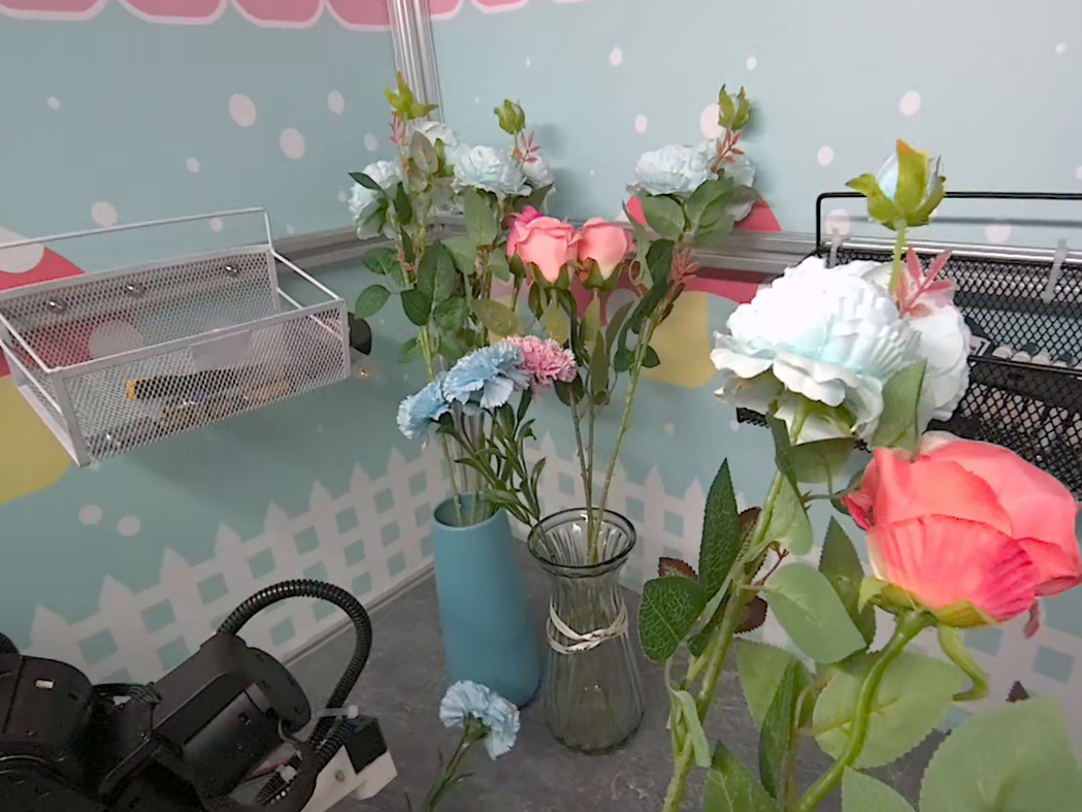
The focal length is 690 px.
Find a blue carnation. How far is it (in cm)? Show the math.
Pixel: (481, 715)
Endpoints: (447, 690), (514, 739)
Size in the image = √((514 - 447)² + (739 - 690)²) = 83 px
Physical size ≈ 7.6 cm
Distance = focal length · physical size / size in the image = 690 · 7.6 / 83 = 63.2 cm
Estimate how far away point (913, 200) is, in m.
0.291
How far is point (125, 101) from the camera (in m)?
0.636
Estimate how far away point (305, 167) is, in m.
0.781
